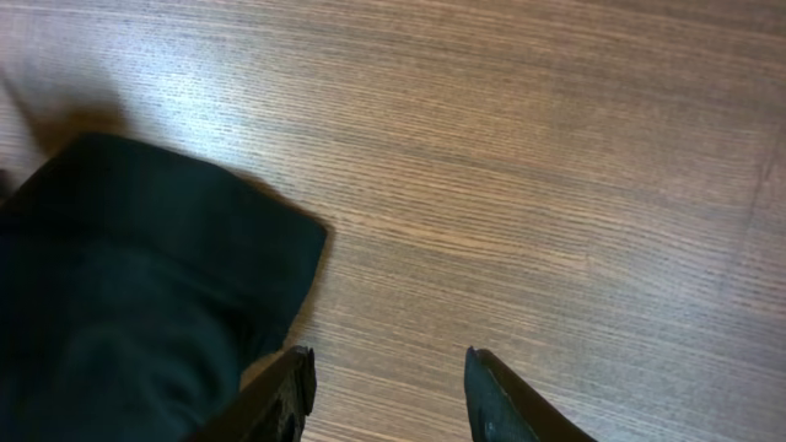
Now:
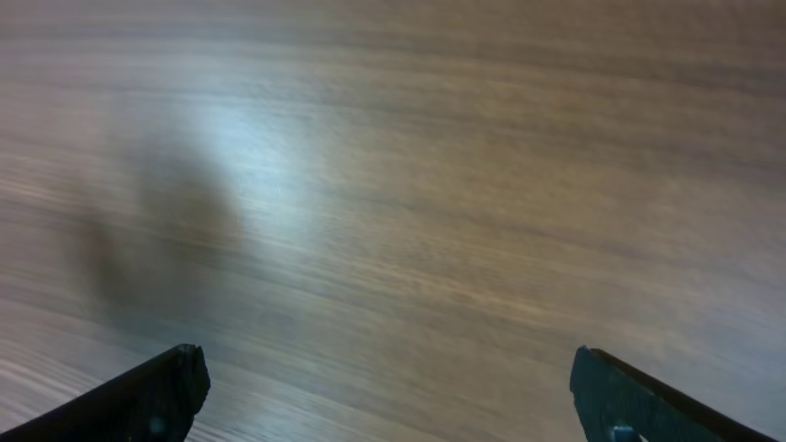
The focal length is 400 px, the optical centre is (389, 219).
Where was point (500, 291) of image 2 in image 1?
[432, 224]
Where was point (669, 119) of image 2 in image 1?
[602, 43]
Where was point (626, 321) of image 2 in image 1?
[554, 249]
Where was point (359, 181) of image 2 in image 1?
[282, 110]
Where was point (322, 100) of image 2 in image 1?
[237, 18]
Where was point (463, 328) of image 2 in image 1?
[395, 263]
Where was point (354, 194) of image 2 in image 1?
[277, 125]
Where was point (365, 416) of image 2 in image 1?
hidden
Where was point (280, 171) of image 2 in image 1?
[193, 101]
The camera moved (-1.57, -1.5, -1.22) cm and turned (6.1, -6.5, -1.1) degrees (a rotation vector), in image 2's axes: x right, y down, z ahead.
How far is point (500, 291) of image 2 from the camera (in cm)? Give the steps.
In image 1: (432, 224)
Lens distortion: small
Corrected for the turn = (432, 224) rotated by (-6.1, 6.5, 1.1) degrees = (479, 269)
Parallax in y = 269 − 291 = -22 px
Pixels from centre = 269 − 219 = 50 px
Depth = (focal length × move down − pixels from centre × move ahead) / parallax = (400 × (-1.5) − 50 × (-1.22)) / (-22) = (-600 − (-61)) / (-22) = -539 / (-22) = 24.5 cm
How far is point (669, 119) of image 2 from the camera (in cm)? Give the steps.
In image 1: (602, 43)
Lens distortion: small
Corrected for the turn = (602, 43) rotated by (-6.1, 6.5, 1.1) degrees = (657, 86)
Parallax in y = 86 − 119 = -33 px
Pixels from centre = 86 − 219 = -133 px
Depth = (focal length × move down − pixels from centre × move ahead) / parallax = (400 × (-1.5) − (-133) × (-1.22)) / (-33) = (-600 − 162.26) / (-33) = -762.26 / (-33) = 23.1 cm
